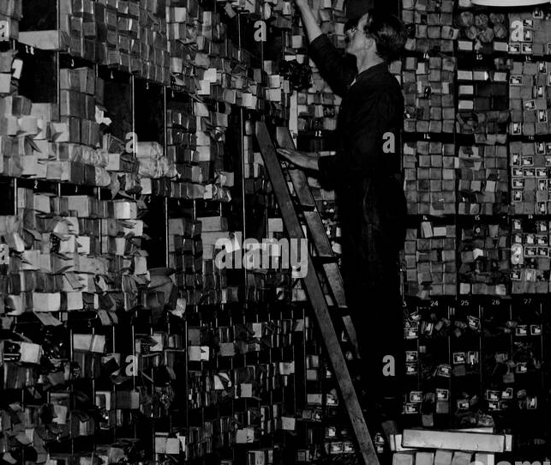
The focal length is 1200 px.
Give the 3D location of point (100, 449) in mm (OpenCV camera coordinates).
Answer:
(-813, 1006, 5512)

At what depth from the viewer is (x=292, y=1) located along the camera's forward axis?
329 inches

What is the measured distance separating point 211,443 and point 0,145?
8.68ft

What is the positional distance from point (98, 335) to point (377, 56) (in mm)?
2829

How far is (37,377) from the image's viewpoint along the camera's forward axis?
501cm

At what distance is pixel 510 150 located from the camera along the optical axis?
955 cm

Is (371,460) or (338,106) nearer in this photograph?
(371,460)

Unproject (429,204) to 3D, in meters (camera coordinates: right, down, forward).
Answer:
(1.19, -0.21, 9.26)

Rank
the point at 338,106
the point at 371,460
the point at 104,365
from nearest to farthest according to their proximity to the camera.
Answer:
the point at 104,365, the point at 371,460, the point at 338,106

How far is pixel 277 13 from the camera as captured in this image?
8.17 m

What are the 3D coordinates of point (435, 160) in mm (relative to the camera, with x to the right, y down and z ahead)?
(1241, -552, 9323)

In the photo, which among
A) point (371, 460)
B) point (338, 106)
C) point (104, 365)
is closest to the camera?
point (104, 365)

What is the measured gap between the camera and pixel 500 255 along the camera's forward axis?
953cm

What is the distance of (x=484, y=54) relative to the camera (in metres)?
9.51

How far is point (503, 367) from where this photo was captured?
9.51 m

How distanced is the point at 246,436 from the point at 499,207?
3.26 metres

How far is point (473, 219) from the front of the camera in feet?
31.4

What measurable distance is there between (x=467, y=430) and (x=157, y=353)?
5.65ft

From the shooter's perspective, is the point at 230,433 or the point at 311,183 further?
the point at 311,183

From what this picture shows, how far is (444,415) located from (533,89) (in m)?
2.67

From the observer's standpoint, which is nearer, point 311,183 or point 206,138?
point 206,138

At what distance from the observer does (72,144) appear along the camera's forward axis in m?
5.30

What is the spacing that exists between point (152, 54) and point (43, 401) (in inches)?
79.5
